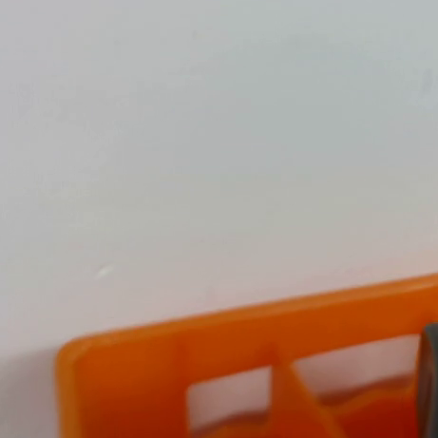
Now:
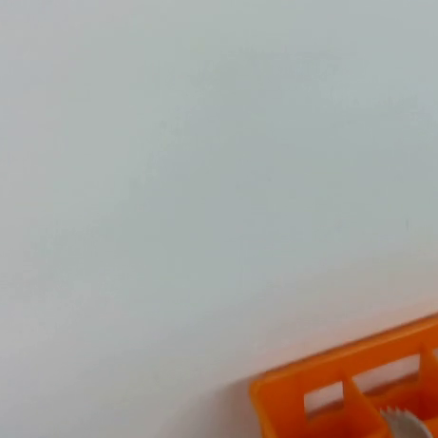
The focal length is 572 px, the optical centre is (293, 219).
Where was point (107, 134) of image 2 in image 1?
out of view
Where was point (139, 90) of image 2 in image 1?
out of view
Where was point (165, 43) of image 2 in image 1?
out of view
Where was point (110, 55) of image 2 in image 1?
out of view
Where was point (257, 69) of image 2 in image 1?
out of view
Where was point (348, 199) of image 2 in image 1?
out of view
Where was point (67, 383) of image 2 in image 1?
out of view
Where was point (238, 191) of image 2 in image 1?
out of view
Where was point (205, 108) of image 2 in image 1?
out of view
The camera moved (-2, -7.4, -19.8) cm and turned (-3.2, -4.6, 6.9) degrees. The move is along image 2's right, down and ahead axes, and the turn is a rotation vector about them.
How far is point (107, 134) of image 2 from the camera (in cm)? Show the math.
Same point in image 1: out of view, so can't triangulate
Depth ~ 28.7 cm
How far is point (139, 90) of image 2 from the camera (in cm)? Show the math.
Same point in image 1: out of view, so can't triangulate
Depth ~ 28.2 cm
